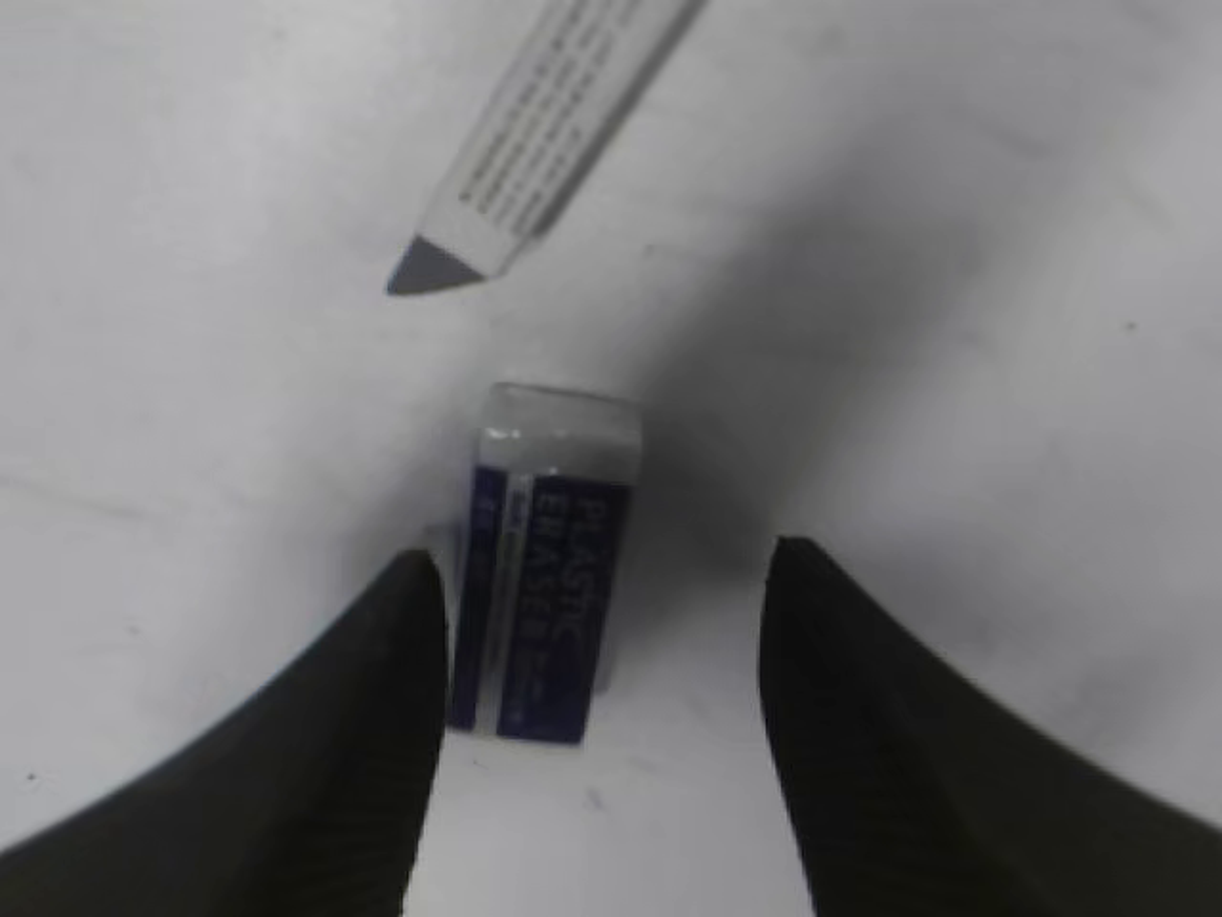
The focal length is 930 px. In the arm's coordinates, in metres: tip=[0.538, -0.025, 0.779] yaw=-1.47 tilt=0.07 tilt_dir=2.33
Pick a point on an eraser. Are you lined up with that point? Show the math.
Eraser: pixel (543, 585)
Where the gripper would land: (606, 612)
Gap right in the picture ~ -0.009 m
Gap up in the picture ~ 0.004 m
Picture right, in the arm's axes = (cos(yaw), sin(yaw)) = (cos(-1.47), sin(-1.47)) = (0.101, -0.995)
Picture up, in the arm's axes = (-sin(yaw), cos(yaw)) = (0.995, 0.101)
Move = gap right * picture right + gap up * picture up = -0.009 * (0.101, -0.995) + 0.004 * (0.995, 0.101) = (0.003, 0.009) m
New position = tip + move = (0.538, -0.025) + (0.003, 0.009) = (0.541, -0.016) m
Length of the move = sqrt(0.003**2 + 0.009**2) = 0.009 m
Lined up (within 0.02 m)? 0.009 < 0.02, so yes
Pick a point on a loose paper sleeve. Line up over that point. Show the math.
Loose paper sleeve: pixel (556, 125)
Where the gripper would land: (606, 612)
Gap right in the picture ~ -0.006 m
Gap up in the picture ~ 0.062 m
Picture right, in the arm's axes = (cos(yaw), sin(yaw)) = (cos(-1.47), sin(-1.47)) = (0.101, -0.995)
Picture up, in the arm's axes = (-sin(yaw), cos(yaw)) = (0.995, 0.101)
Move = gap right * picture right + gap up * picture up = -0.006 * (0.101, -0.995) + 0.062 * (0.995, 0.101) = (0.061, 0.012) m
New position = tip + move = (0.538, -0.025) + (0.061, 0.012) = (0.599, -0.013) m
Length of the move = sqrt(0.061**2 + 0.012**2) = 0.062 m
Lined up before the move (within 0.02 m)? 0.062 >= 0.02, so no
